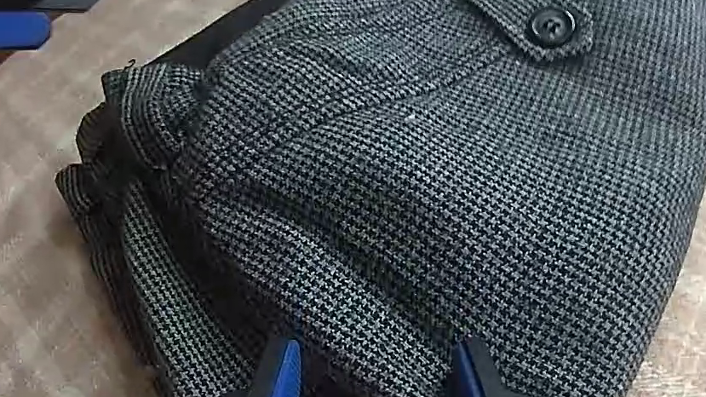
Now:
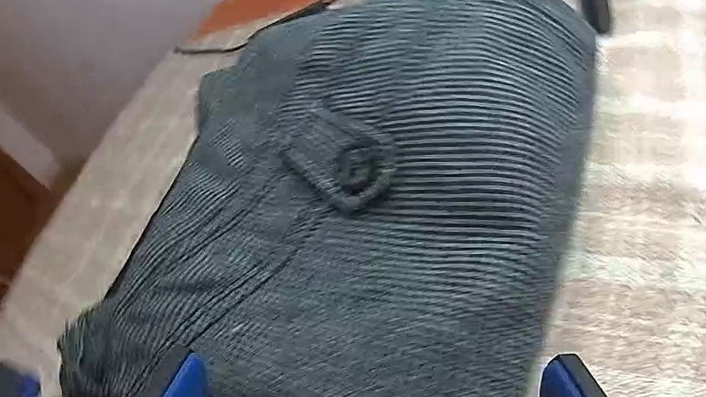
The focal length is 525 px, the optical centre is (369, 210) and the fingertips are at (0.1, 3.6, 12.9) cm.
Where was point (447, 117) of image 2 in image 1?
[648, 20]
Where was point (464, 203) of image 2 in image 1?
[658, 92]
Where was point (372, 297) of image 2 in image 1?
[564, 138]
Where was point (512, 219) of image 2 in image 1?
[697, 122]
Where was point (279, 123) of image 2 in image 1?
out of view
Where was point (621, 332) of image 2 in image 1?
out of view
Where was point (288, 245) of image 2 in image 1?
[459, 68]
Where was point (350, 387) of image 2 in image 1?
[550, 214]
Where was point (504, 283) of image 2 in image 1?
[688, 168]
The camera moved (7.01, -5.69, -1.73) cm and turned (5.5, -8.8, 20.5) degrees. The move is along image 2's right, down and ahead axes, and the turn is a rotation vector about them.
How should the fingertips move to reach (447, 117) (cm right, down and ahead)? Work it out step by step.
In image 1: (648, 20)
Lens distortion: too large to triangulate
Depth ≈ 16.9 cm
Right of the camera = (x − centre x) × depth / focal length = (447 − 369) × 16.9 / 525 = 2.5 cm
Down from the camera = (y − centre y) × depth / focal length = (117 − 210) × 16.9 / 525 = -3.0 cm
Offset = (right, down, depth) − fingertips = (2.5, -3.0, 16.9) − (0.1, 3.6, 12.9) = (2.4, -6.6, 4.0) cm
Between the fingers? no
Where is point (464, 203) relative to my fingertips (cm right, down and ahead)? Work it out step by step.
In image 1: (658, 92)
Lens distortion: too large to triangulate
Depth ≈ 15.9 cm
Right of the camera = (x − centre x) × depth / focal length = (464 − 369) × 15.9 / 525 = 2.9 cm
Down from the camera = (y − centre y) × depth / focal length = (203 − 210) × 15.9 / 525 = -0.2 cm
Offset = (right, down, depth) − fingertips = (2.9, -0.2, 15.9) − (0.1, 3.6, 12.9) = (2.8, -3.8, 3.0) cm
Between the fingers? no
